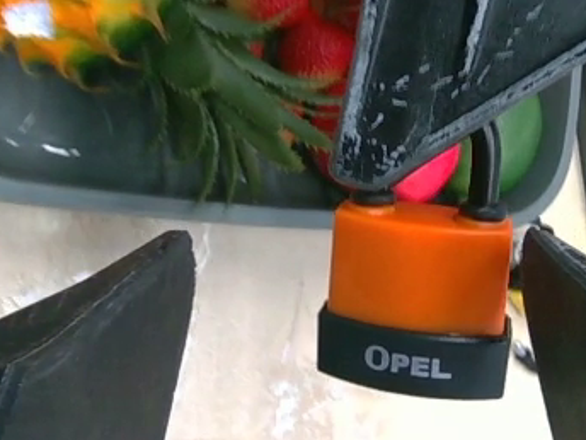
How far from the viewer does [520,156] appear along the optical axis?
1.204 feet

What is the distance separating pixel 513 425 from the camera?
1.453 ft

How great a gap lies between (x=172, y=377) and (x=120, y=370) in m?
0.031

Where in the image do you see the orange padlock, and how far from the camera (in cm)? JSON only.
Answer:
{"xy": [418, 299], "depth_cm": 14.3}

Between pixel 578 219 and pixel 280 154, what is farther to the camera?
pixel 578 219

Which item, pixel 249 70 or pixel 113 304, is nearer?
pixel 113 304

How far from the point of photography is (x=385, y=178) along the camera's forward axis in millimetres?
149

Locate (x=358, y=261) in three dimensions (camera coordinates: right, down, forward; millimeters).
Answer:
(15, 9, 149)

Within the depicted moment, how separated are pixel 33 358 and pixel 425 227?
3.31 inches

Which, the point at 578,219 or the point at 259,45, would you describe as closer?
the point at 259,45

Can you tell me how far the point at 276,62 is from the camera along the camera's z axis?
322 mm

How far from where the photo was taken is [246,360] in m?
0.362

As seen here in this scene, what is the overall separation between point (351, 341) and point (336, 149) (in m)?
0.043

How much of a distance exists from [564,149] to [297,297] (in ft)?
0.580

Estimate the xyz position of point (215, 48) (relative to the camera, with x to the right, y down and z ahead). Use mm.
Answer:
(-32, -70, 274)

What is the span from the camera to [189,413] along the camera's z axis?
34.9 cm

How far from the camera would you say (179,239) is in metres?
0.143

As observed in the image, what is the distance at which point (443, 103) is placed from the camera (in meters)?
0.139
